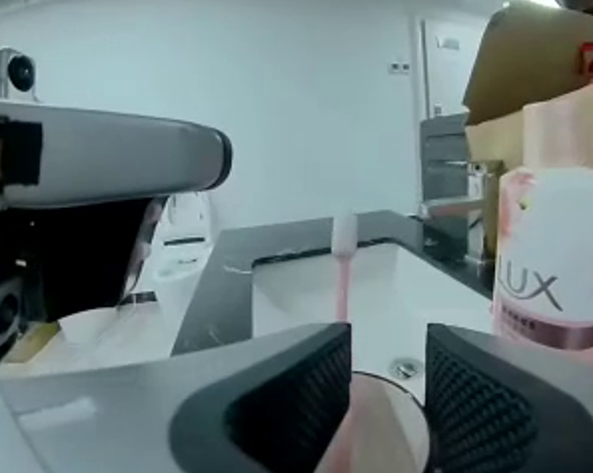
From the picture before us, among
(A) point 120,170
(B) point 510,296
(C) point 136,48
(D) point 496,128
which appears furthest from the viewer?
(C) point 136,48

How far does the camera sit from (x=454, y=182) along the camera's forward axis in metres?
0.89

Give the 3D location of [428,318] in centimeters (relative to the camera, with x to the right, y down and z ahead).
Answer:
(22.0, 15.0, 49.2)

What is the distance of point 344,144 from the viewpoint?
236.3 centimetres

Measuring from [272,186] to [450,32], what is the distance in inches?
86.24

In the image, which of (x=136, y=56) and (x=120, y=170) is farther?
(x=136, y=56)

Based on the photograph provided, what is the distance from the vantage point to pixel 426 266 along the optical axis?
0.51 meters

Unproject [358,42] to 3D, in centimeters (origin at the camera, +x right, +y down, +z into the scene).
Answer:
(44.0, -161.0, 217.3)

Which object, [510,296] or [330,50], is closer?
[510,296]

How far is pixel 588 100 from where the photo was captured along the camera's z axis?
198mm

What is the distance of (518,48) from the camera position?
36.0 cm

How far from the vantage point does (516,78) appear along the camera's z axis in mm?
414

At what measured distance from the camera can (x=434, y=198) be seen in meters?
1.03

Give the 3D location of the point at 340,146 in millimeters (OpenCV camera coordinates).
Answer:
(335, -723, 2365)

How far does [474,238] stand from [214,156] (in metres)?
0.44

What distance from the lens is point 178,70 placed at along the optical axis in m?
2.13

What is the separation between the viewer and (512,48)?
1.170 ft

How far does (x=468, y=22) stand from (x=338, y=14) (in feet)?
4.44

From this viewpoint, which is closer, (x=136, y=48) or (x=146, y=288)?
(x=136, y=48)

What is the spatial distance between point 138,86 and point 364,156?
1861 mm

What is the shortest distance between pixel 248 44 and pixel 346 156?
118.6cm

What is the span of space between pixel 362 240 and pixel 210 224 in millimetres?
1891

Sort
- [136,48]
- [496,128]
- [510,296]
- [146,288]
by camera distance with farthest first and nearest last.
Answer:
1. [146,288]
2. [136,48]
3. [496,128]
4. [510,296]
